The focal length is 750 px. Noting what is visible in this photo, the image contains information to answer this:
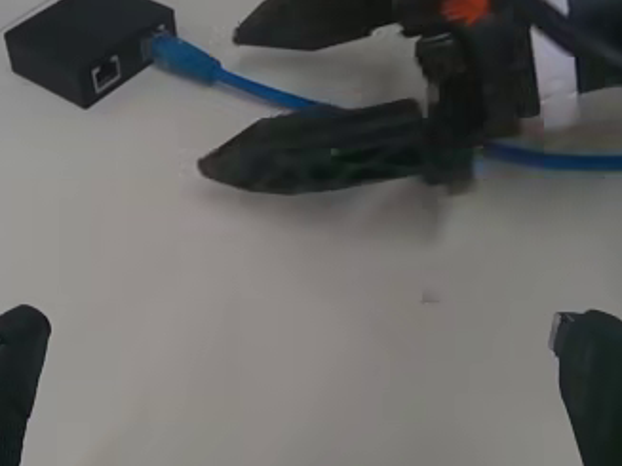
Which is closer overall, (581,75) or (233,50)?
(581,75)

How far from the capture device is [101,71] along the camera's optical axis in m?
0.305

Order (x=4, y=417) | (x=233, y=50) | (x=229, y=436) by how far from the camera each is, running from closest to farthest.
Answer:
(x=4, y=417)
(x=229, y=436)
(x=233, y=50)

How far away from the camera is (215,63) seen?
31.4cm

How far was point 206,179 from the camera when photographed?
279 mm

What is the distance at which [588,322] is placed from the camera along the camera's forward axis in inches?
3.72

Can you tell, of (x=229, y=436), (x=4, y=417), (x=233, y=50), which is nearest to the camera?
(x=4, y=417)

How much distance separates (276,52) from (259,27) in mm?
25

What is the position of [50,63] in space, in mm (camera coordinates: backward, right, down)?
(-306, -107, -70)

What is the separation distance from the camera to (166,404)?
21.1 cm

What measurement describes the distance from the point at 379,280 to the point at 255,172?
53mm

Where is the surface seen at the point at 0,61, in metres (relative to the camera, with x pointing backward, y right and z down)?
(-0.330, -0.139, -0.077)

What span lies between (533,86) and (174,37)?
166mm

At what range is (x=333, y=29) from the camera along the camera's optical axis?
0.301 m

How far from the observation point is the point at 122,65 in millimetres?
313

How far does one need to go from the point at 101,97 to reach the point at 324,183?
12.1 cm

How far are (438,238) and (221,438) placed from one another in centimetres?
10.2

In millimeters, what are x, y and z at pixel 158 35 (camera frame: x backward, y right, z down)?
(-318, -65, -84)

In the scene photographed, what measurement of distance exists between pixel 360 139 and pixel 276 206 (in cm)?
4.9

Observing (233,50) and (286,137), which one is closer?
(286,137)

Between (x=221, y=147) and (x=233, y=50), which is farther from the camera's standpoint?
(x=233, y=50)

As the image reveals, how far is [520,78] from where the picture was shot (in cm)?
21.3

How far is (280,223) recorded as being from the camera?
0.863ft
